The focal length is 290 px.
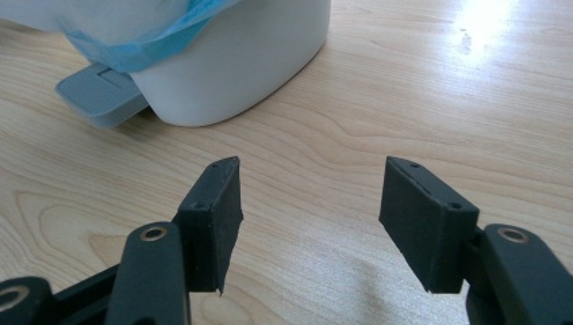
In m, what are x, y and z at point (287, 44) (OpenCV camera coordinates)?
(0.001, -0.079, 0.196)

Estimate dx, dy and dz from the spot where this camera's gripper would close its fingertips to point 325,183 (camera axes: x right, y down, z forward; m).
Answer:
(0.013, 0.005, 0.051)

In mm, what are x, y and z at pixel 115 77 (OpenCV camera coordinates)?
(-116, -57, 199)

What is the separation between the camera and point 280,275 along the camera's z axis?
13.4 centimetres

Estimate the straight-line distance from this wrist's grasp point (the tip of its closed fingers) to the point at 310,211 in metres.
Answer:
0.045

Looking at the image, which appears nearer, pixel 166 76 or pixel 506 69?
pixel 166 76

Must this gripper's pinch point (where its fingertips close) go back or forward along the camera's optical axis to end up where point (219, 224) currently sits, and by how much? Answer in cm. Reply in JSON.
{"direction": "back", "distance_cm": 3.8}

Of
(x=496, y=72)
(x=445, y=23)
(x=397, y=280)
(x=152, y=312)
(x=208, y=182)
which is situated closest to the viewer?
(x=152, y=312)

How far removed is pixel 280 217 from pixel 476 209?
0.099 meters

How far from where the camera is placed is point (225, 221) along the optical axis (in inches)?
3.16

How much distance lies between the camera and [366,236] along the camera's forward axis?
14.1 centimetres

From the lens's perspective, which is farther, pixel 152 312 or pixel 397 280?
pixel 397 280

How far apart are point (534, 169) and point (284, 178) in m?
0.133

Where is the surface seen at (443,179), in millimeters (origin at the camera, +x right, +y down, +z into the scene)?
(84, 9, 156)

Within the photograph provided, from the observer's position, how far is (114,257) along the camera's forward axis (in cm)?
14.8

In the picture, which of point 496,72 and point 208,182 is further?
point 496,72

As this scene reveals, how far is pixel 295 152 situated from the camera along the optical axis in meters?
0.179

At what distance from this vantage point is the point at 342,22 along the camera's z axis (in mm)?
271

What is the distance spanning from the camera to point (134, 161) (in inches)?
7.42

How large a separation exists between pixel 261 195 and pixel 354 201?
0.050m

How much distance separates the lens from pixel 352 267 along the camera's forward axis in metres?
0.133

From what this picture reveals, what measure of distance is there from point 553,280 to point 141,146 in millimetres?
206

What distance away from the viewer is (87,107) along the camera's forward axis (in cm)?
18.0

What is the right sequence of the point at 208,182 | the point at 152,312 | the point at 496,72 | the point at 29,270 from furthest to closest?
the point at 496,72 → the point at 29,270 → the point at 208,182 → the point at 152,312

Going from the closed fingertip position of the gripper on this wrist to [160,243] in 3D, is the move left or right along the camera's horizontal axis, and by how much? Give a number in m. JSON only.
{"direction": "left", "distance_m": 0.036}

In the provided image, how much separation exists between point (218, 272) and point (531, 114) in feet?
0.669

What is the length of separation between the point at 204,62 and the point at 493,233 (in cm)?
14.9
